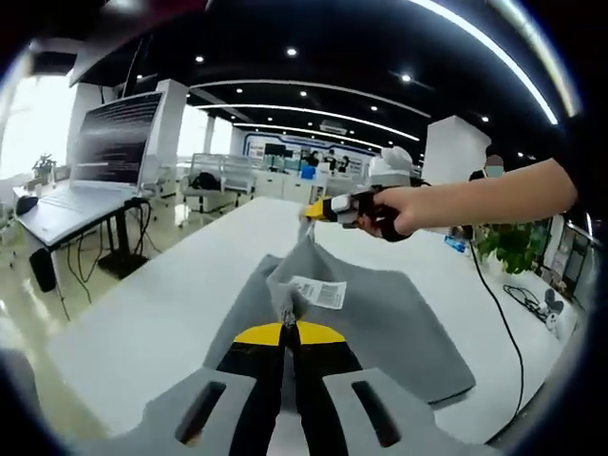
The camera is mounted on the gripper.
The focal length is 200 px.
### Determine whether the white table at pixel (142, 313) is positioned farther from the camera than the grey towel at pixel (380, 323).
no

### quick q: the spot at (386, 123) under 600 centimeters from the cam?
yes

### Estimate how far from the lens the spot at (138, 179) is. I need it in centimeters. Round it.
~32 centimeters

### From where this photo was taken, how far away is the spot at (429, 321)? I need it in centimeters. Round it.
~30 centimeters

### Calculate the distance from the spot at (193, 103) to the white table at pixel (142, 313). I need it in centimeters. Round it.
~595 centimeters

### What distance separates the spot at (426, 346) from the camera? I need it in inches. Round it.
~9 inches

